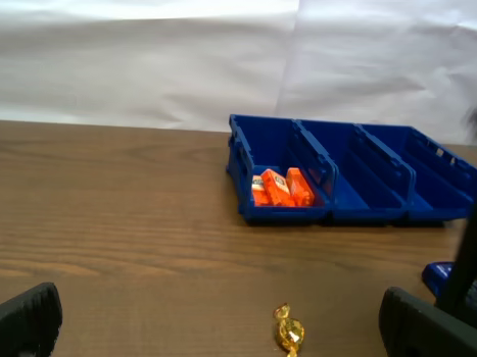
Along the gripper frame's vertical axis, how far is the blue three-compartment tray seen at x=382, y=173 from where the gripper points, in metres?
In the end effector's frame, the vertical correction needed to align with the blue three-compartment tray seen at x=382, y=173 is 0.103 m down.
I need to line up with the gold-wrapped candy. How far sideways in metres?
Taken left-right from the claw, the gold-wrapped candy is located 0.057 m right.
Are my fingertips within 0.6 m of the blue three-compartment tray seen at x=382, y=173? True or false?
True.
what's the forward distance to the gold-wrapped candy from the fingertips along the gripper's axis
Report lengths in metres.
For the fingertips to be even with the gold-wrapped candy, the arm must advance 0.115 m.
